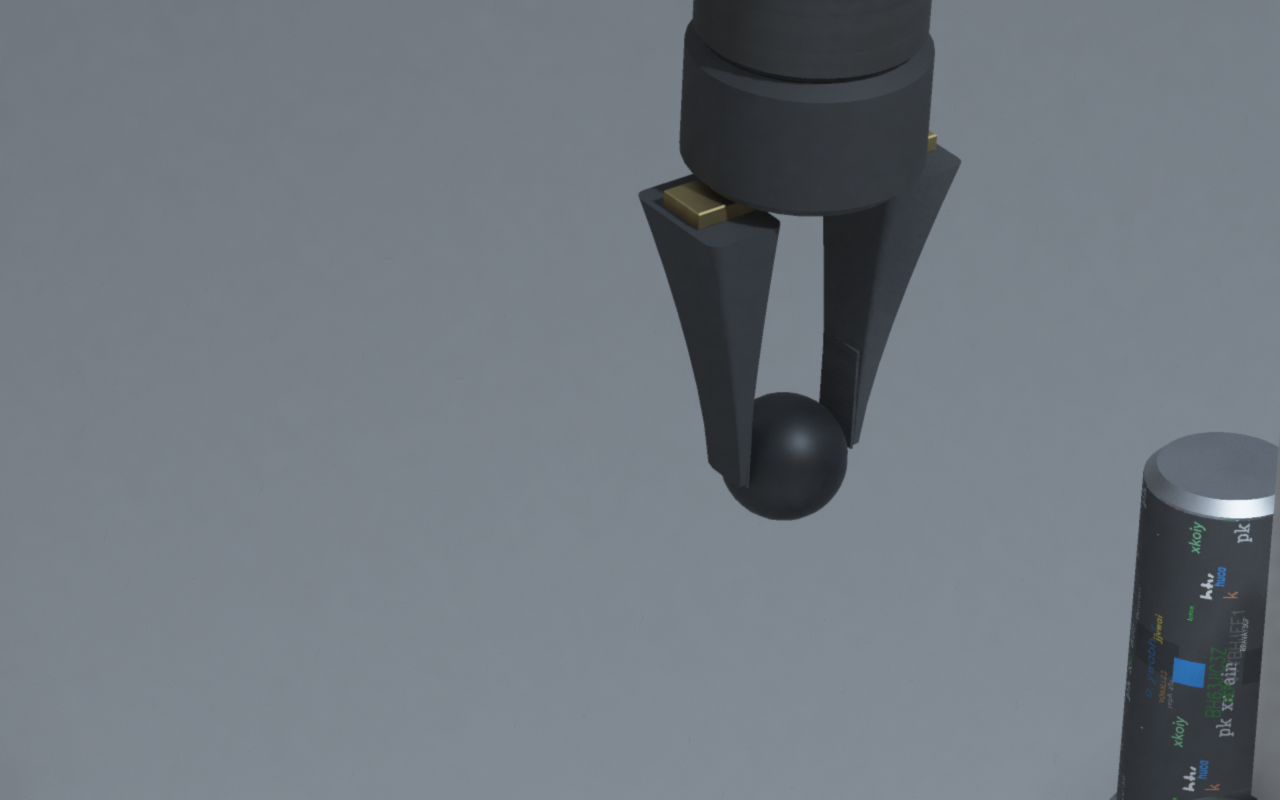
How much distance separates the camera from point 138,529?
142.58 inches

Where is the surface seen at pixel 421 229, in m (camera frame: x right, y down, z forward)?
(-0.175, -0.137, 4.050)

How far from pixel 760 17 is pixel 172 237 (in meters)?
2.505

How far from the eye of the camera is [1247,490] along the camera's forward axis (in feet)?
5.290

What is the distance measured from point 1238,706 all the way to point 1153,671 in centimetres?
3.0

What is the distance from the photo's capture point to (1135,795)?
1670 millimetres

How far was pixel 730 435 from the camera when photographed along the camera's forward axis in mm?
1649

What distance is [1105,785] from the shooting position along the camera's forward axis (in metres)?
3.357

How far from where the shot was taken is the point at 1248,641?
5.342ft

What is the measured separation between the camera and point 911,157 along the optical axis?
5.229 ft

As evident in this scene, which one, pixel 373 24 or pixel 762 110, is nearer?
pixel 762 110

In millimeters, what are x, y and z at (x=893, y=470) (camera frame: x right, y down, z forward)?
(187, 52, 3723)

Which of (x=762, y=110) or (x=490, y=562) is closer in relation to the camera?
(x=762, y=110)

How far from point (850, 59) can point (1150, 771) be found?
10.57 inches

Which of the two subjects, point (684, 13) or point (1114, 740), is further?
point (684, 13)

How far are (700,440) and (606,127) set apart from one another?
538 mm

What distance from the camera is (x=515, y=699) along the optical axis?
343.3cm

